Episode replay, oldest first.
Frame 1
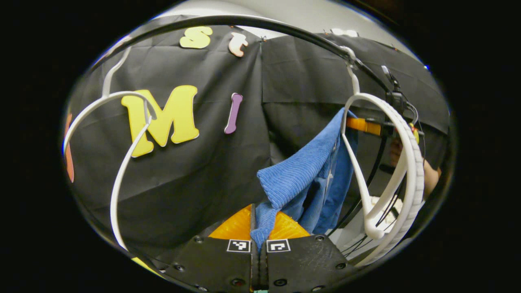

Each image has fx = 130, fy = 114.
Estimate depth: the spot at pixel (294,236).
roughly 7.2 centimetres
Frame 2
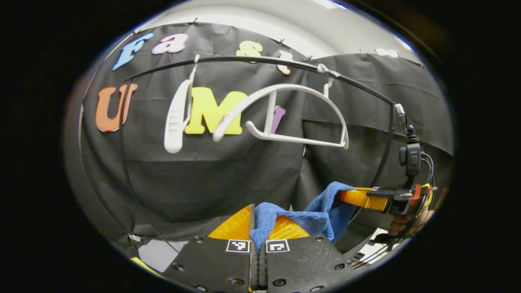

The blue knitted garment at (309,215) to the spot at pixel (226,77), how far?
roughly 76.0 centimetres
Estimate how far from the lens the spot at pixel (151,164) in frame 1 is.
roughly 36.6 centimetres
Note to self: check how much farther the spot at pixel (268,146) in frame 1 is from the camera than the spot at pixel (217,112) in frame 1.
roughly 41.2 centimetres
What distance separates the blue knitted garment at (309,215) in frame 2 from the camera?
roughly 9.8 centimetres
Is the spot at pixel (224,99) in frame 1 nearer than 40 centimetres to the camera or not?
no
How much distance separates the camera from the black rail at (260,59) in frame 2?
roughly 18.5 centimetres
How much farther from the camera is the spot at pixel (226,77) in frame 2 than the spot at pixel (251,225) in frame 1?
51.1 centimetres
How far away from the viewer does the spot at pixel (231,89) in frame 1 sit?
roughly 64.4 centimetres
